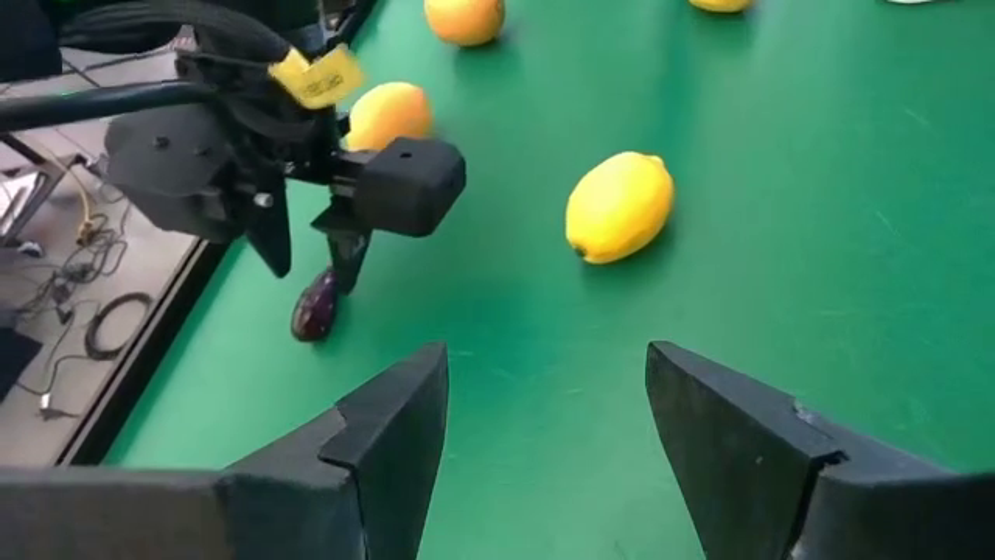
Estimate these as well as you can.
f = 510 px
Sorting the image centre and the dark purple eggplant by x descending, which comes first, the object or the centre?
The centre
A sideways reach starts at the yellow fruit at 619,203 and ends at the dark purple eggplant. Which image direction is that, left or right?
Left
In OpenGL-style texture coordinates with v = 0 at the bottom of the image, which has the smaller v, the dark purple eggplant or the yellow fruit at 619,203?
The dark purple eggplant
